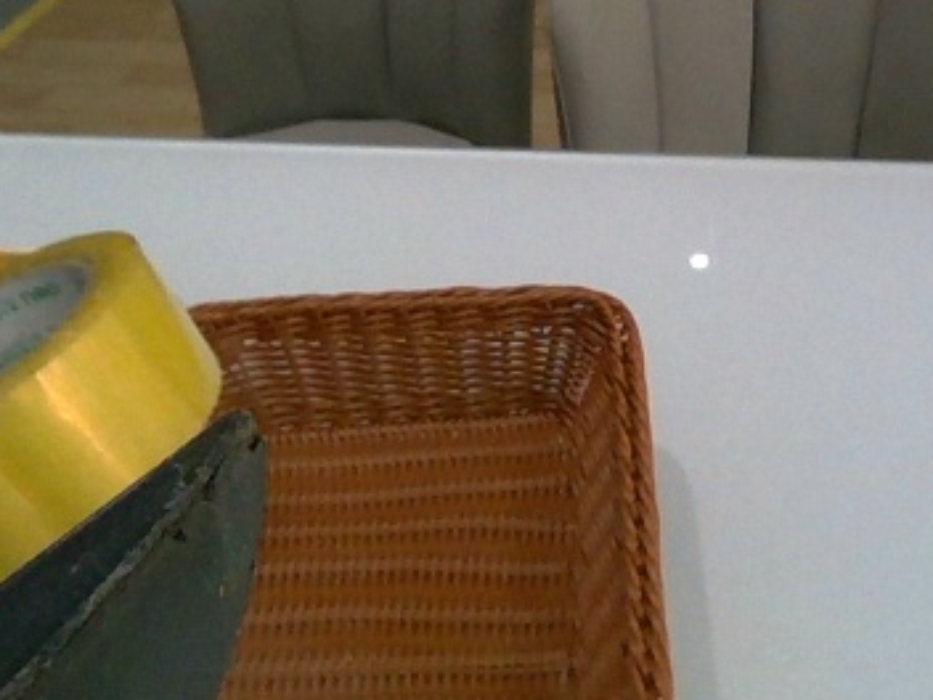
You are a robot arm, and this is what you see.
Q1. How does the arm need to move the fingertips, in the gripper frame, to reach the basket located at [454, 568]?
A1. left: 80 millimeters, down: 308 millimeters, forward: 252 millimeters

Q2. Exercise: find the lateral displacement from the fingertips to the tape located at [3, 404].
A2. left: 153 millimeters

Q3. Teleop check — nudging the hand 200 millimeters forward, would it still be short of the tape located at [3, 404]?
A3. no

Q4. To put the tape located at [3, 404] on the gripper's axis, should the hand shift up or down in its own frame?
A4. down

